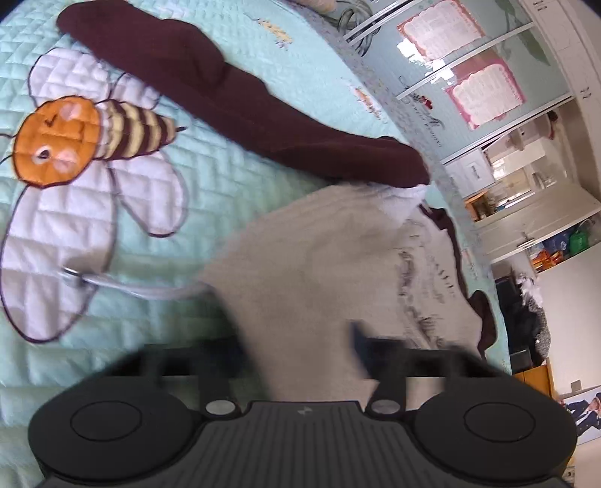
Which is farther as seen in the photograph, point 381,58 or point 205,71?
point 381,58

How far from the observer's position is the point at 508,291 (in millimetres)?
1686

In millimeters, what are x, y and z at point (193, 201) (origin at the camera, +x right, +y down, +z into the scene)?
(-61, -32, 146)

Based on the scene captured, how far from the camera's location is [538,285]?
201.6 centimetres

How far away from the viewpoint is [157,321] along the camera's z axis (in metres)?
0.11

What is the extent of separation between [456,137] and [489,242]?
4.184ft

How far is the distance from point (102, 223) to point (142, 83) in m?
0.11

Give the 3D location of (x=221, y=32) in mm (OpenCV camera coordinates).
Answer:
(-100, -274, 245)

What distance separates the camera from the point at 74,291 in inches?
3.30

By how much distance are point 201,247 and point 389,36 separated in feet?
8.27

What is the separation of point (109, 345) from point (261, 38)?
431 mm

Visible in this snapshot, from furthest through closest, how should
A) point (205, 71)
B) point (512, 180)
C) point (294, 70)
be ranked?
point (512, 180)
point (294, 70)
point (205, 71)

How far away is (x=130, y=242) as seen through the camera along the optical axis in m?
0.11

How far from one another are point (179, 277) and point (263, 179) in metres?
0.10

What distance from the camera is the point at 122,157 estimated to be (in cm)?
11.8

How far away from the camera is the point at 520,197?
2500 mm

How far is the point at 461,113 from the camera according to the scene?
191.0cm

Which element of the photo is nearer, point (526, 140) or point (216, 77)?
point (216, 77)

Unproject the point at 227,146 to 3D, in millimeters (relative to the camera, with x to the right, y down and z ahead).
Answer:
(-54, -80, 182)

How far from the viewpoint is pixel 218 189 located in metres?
0.16

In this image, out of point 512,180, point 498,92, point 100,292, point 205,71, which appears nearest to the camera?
point 100,292

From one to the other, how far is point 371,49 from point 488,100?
3.606 feet

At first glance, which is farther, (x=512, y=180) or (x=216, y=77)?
(x=512, y=180)
